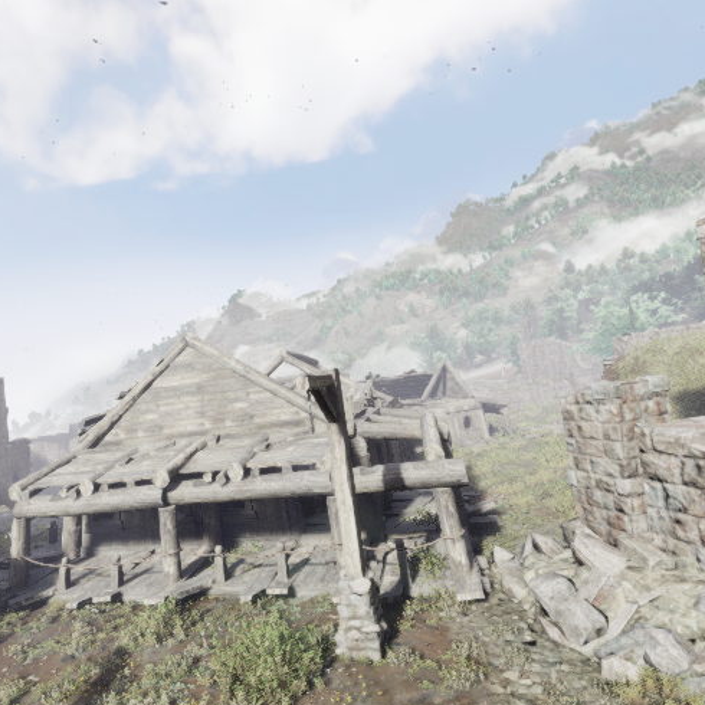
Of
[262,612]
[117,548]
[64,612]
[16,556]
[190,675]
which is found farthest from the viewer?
[117,548]

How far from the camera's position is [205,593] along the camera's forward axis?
1028 centimetres

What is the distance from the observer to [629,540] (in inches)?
332

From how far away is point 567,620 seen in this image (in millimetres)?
7440

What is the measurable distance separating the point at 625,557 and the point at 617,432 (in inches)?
85.6

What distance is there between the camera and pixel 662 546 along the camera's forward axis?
8.44m

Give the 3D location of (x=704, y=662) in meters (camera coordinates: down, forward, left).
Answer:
(4.14, 6.38, -4.62)

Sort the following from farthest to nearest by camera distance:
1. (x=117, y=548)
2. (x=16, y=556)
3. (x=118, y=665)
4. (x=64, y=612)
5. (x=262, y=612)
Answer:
(x=117, y=548) > (x=16, y=556) > (x=64, y=612) > (x=262, y=612) > (x=118, y=665)

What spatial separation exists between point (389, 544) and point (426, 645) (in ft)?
13.6

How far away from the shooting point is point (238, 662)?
6.92 m

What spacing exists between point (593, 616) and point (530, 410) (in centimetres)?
4038

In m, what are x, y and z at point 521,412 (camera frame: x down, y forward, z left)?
(5.93, 45.34, -15.88)

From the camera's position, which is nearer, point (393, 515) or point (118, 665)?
point (118, 665)

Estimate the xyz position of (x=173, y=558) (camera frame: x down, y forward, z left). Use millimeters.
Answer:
(4953, 10444, 4287)

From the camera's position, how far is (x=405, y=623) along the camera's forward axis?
27.1ft

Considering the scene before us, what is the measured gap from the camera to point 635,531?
858cm

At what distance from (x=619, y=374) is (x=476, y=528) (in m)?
11.6

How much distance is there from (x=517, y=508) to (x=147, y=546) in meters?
10.7

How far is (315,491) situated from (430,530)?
3768mm

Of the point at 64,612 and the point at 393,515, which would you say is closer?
the point at 64,612

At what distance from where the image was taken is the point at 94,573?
11.4 meters

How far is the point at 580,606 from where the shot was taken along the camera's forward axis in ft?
24.5
